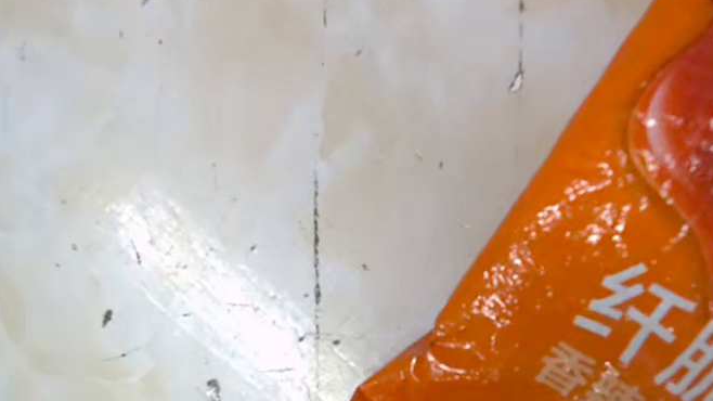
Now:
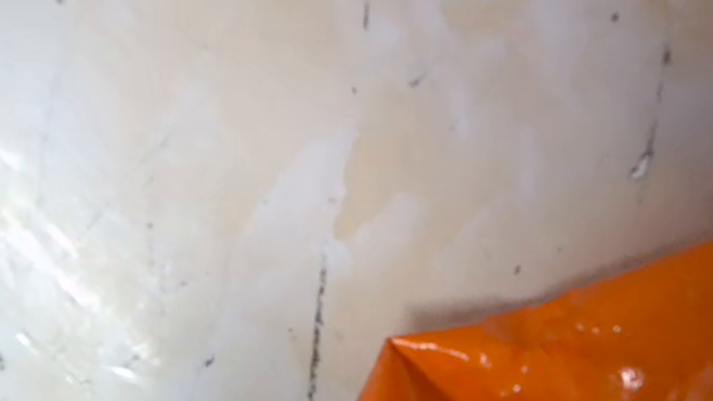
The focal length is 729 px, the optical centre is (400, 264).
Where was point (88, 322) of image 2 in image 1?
[183, 229]
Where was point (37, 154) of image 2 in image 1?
[153, 131]
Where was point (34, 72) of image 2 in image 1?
[149, 84]
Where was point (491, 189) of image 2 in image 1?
[415, 113]
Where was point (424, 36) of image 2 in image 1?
[360, 23]
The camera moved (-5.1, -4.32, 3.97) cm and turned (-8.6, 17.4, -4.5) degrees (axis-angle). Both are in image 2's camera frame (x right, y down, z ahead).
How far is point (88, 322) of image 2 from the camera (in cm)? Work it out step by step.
In image 1: (183, 229)
Lens distortion: small
With the camera's turn undone = (183, 229) rotated by (8.6, -17.4, 4.5) degrees = (-91, 72)
Shift in y = 72 − 322 = -250 px
Pixels from centre = 72 − 264 = -192 px
Depth = (focal length × move down − pixels from centre × move ahead) / shift = (729 × (-4.32) − (-192) × 3.97) / (-250) = (-3149.28 − (-762.24)) / (-250) = -2387.04 / (-250) = 9.5 cm
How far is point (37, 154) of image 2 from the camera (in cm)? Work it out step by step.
In image 1: (153, 131)
Lens distortion: small, but non-square pixels can throw off triangulation
Depth by eye ≈ 9.4 cm
